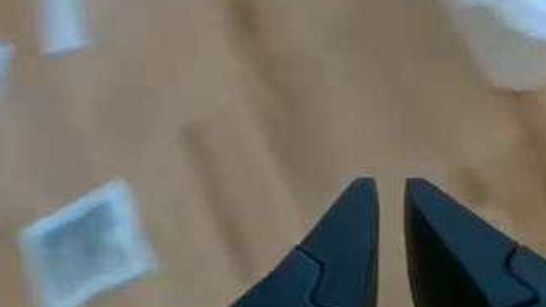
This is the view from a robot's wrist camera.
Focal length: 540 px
(1) Does the small white packet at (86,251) measure wider than 1.7 inches? Write 1 for yes and 0 for no.
Solution: 1
(2) To get the small white packet to the horizontal middle of the wrist-camera image, which way does it need to be moved sideways?
Solution: right
